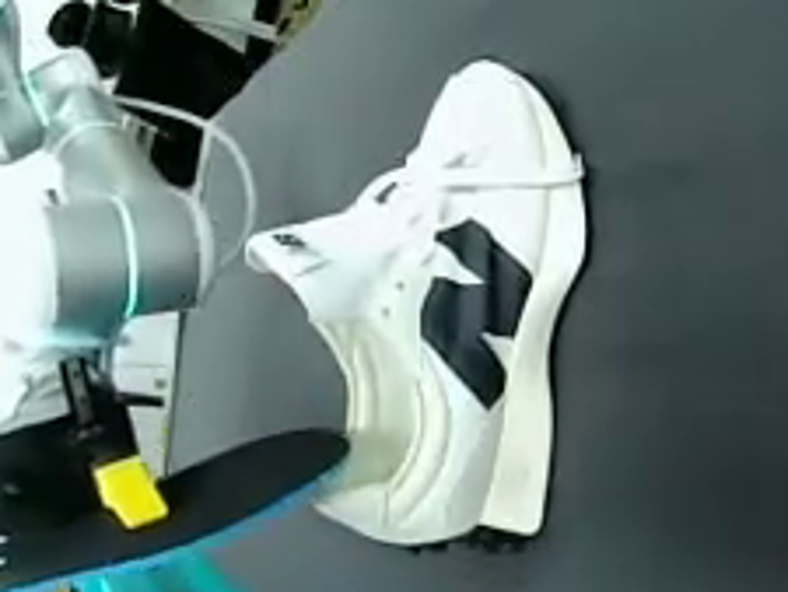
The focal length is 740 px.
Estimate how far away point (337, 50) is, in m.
0.77
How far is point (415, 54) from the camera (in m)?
0.61
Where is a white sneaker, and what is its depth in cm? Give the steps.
Location: (432, 285)
Endpoints: (409, 158), (444, 538)
Apparent span = sqrt((444 - 409)^2 + (538 - 158)^2) = 382 px
Actual span ≈ 21.3 cm
Depth = focal length * actual span / apparent span = 740 * 21.3 / 382 = 41.3 cm
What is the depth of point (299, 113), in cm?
83.5
